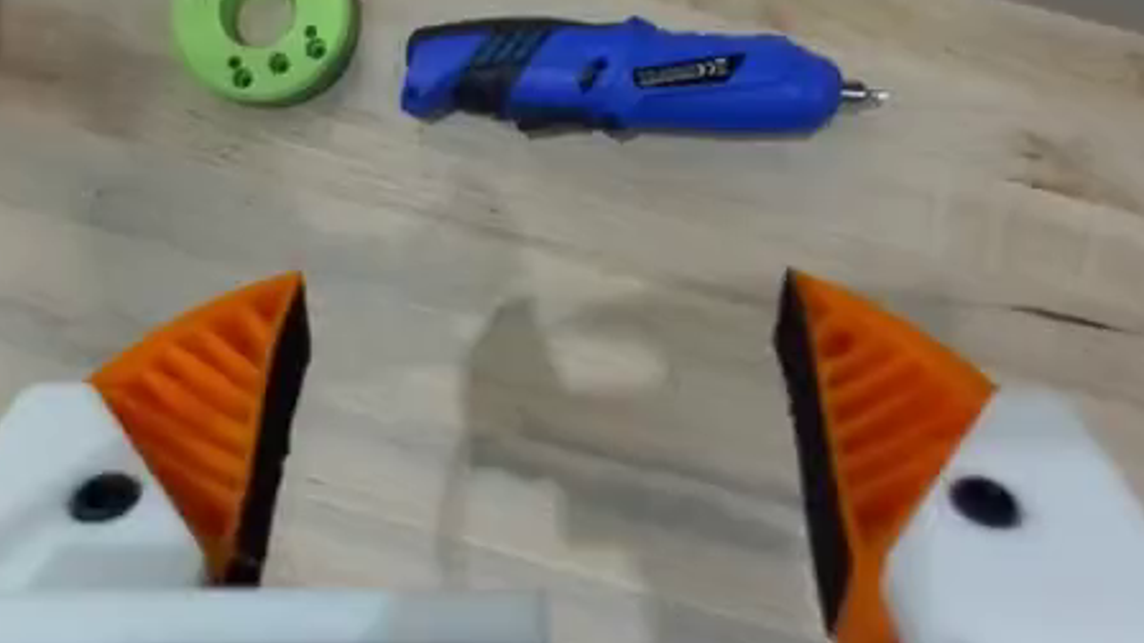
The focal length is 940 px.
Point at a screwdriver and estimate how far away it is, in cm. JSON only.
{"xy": [626, 77], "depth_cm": 42.3}
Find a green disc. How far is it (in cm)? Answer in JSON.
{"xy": [269, 16], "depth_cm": 47.2}
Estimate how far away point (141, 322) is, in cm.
46.6
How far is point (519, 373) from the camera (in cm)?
45.7
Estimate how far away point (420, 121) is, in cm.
46.3
